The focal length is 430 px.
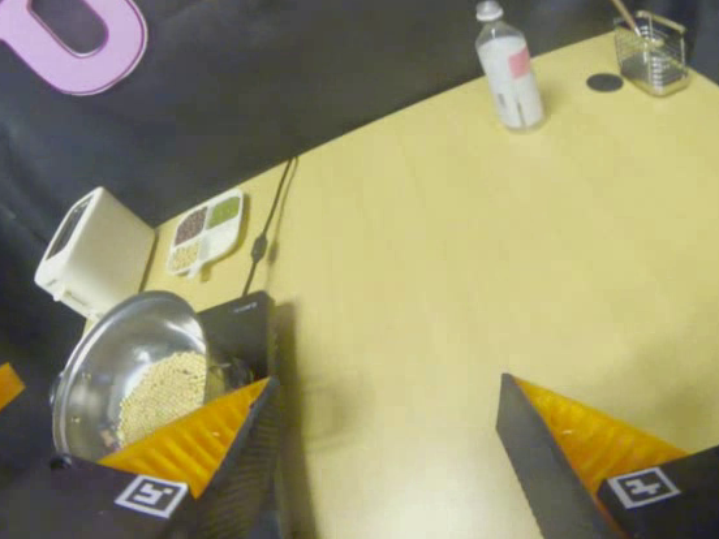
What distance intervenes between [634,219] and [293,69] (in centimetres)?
52.0

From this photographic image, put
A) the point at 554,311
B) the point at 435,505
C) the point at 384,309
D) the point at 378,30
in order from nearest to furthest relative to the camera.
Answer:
the point at 435,505 → the point at 554,311 → the point at 384,309 → the point at 378,30

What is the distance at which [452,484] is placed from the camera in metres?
0.291

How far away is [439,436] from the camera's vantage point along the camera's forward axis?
0.323m

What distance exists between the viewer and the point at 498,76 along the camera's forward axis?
0.419 m

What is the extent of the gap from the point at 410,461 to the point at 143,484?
292 mm

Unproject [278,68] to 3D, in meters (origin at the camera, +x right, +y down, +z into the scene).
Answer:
(-0.129, -0.340, 0.556)

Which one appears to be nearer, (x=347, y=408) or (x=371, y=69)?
(x=347, y=408)

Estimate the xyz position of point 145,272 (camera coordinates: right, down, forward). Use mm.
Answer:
(-399, 18, 708)

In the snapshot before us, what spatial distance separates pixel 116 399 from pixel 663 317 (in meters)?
0.561

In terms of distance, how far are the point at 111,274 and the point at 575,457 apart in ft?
2.356

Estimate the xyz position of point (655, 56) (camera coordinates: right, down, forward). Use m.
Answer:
(0.378, -0.296, 0.366)

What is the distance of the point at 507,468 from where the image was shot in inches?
11.00

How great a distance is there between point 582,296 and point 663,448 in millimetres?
276

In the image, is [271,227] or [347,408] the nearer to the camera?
[347,408]

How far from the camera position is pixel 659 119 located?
0.389 meters

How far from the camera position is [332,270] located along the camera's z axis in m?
0.501

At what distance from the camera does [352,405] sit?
1.247 feet

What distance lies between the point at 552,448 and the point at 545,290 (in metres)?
0.287

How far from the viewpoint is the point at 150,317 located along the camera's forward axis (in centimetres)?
40.5

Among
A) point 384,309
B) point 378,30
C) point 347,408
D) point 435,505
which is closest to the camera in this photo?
point 435,505

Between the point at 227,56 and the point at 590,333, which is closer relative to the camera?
the point at 590,333

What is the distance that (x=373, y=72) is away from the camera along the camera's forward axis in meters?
0.574
